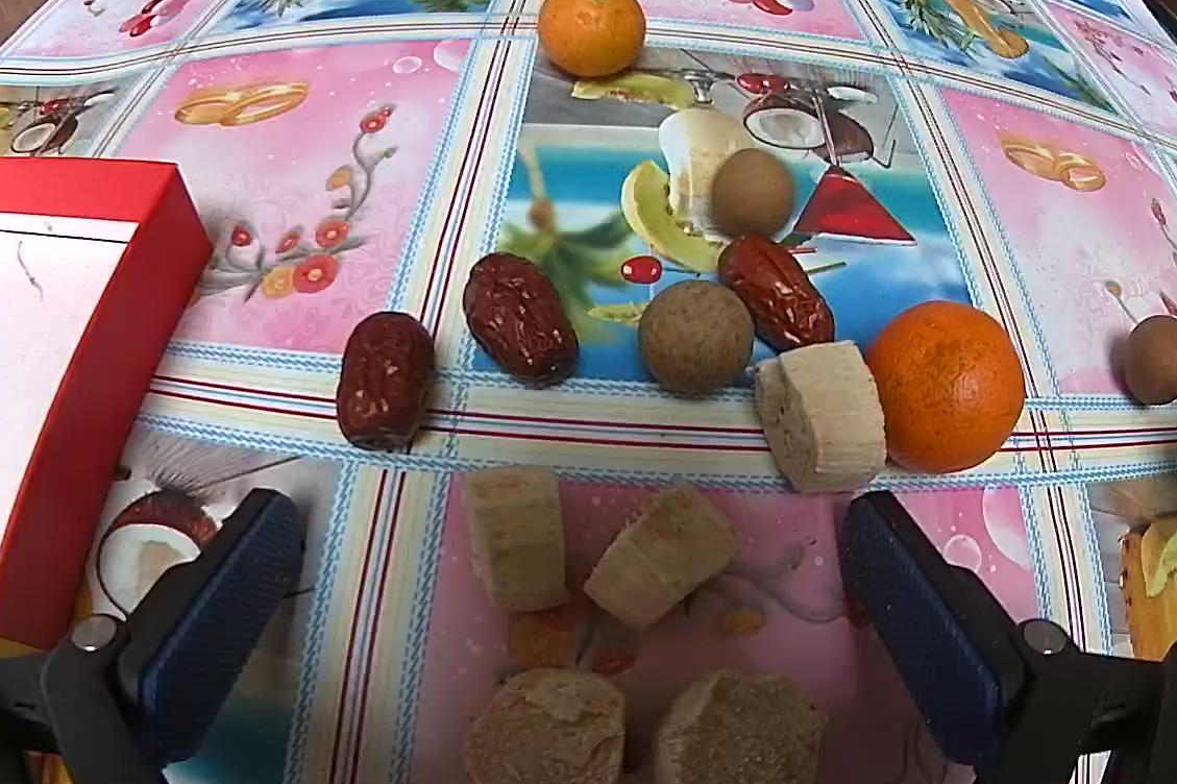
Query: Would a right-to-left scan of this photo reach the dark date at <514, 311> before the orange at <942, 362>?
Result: no
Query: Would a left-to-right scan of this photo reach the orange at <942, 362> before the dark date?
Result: no
